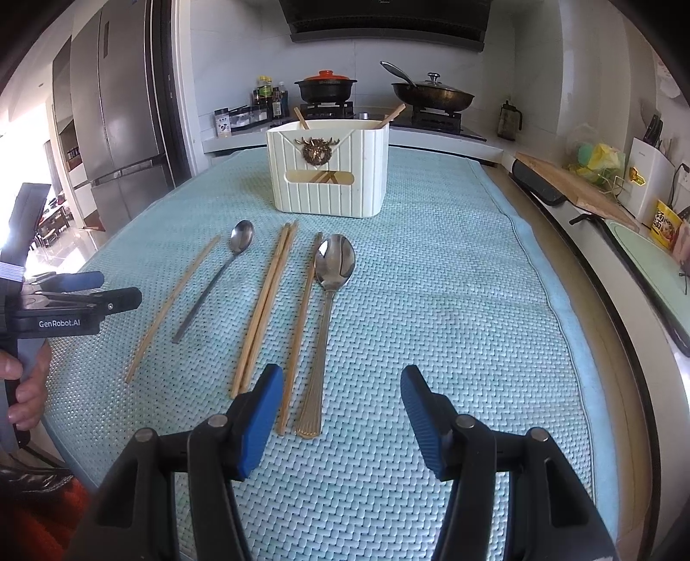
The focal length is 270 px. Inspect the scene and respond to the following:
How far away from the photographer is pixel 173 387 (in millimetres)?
171

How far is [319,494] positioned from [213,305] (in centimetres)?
19.0

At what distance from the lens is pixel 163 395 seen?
0.540 ft

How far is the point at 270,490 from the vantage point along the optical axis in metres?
0.12

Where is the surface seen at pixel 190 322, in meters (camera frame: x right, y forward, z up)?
(-0.143, 0.223, -0.022)

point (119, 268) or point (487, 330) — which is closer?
point (487, 330)

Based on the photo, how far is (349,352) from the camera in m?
0.20

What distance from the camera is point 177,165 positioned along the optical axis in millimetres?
774

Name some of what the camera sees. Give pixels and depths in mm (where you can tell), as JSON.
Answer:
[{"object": "pan", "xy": [431, 93], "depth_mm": 658}, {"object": "cutting board", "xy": [574, 186]}, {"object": "cream utensil holder", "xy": [330, 168], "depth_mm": 310}, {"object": "fridge", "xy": [117, 130]}, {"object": "dark-handled spoon", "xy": [220, 272], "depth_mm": 269}, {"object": "gold-handled spoon", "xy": [328, 311], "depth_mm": 226}]

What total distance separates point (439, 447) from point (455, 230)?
331 millimetres

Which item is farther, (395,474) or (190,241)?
(190,241)

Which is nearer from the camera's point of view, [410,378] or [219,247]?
[410,378]

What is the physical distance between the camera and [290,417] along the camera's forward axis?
0.16 metres

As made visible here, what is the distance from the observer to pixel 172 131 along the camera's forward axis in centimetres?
67.1

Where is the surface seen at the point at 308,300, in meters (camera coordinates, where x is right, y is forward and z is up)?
(-0.028, 0.235, -0.002)

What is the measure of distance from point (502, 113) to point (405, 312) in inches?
47.96

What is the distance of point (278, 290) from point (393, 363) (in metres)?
0.13

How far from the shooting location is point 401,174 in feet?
1.63
